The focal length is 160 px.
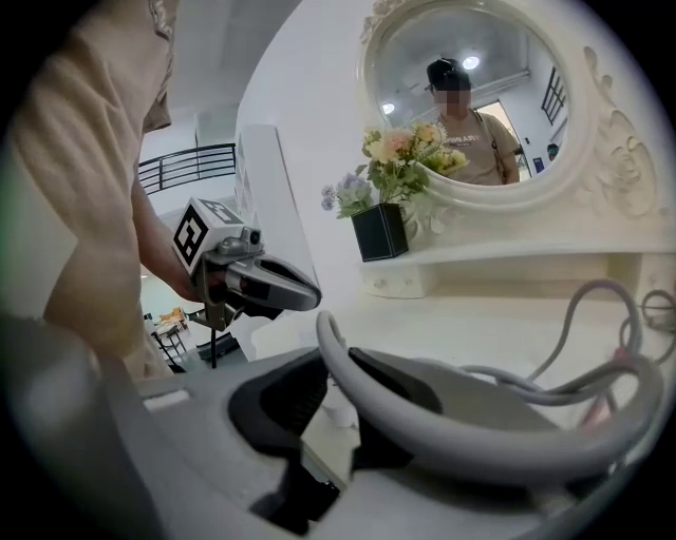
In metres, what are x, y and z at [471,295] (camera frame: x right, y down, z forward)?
(0.249, 0.053, 0.246)

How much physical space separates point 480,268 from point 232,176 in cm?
382.2

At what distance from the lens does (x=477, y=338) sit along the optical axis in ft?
0.505

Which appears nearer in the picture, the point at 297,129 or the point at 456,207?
the point at 456,207

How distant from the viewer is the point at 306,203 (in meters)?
0.865

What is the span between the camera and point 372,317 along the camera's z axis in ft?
1.008

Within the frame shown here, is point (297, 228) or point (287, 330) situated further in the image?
point (297, 228)

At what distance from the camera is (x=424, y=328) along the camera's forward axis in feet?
0.721

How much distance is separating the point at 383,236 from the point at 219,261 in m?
0.294

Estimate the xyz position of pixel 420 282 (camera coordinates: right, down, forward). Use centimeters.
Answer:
(16.6, 2.9, 30.1)

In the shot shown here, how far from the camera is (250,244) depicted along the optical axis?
193 millimetres

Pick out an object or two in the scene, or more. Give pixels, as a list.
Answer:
- cord [455,437]

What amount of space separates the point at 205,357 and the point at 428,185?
2.715m

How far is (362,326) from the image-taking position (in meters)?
0.290

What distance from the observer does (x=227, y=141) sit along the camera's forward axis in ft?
8.525

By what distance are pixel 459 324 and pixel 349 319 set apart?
8.36 inches

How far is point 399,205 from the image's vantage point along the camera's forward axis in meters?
0.364

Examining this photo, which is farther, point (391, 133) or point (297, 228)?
point (297, 228)
